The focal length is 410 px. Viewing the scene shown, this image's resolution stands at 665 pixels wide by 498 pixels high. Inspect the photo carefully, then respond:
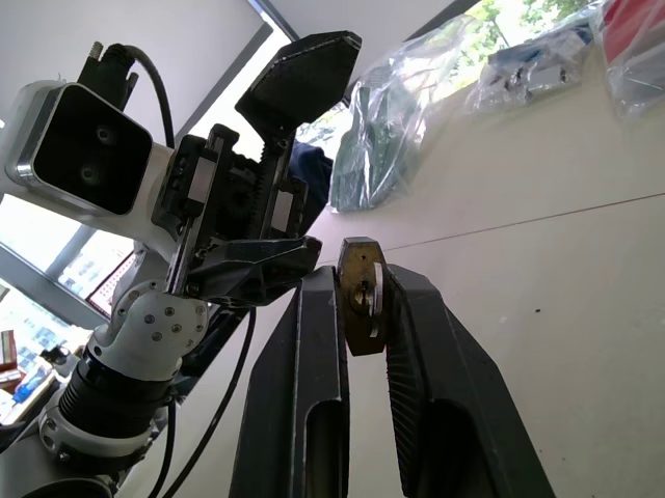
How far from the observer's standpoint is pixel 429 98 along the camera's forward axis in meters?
0.585

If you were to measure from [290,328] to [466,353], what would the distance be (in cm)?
3.0

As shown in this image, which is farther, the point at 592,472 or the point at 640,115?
the point at 640,115

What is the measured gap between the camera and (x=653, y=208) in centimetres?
25.0

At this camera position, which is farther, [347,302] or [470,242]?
[470,242]

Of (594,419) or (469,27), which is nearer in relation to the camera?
(594,419)

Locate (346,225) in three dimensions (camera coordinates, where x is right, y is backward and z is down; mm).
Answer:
(31, -633, -36)

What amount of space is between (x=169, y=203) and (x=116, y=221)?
26 millimetres

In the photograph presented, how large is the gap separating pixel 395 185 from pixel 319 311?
0.517 m

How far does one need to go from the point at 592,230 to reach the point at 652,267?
5.5 cm

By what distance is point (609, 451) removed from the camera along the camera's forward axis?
179 mm

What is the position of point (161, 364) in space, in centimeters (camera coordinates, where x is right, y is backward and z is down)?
(-9.6, -23.7, 6.8)

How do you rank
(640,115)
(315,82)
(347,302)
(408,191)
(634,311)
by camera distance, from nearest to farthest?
1. (347,302)
2. (315,82)
3. (634,311)
4. (640,115)
5. (408,191)

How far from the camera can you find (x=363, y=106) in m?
0.639

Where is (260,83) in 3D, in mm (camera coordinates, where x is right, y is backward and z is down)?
(-27, -165, -67)

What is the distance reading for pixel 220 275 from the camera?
0.156 metres

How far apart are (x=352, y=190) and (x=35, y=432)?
44.5 centimetres

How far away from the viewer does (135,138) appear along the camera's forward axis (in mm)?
167

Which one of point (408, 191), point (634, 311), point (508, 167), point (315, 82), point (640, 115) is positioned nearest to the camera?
point (315, 82)

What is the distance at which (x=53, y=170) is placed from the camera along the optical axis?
142 millimetres

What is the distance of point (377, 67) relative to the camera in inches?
26.79

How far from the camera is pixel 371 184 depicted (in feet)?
1.894

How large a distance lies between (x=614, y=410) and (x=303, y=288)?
18.6cm
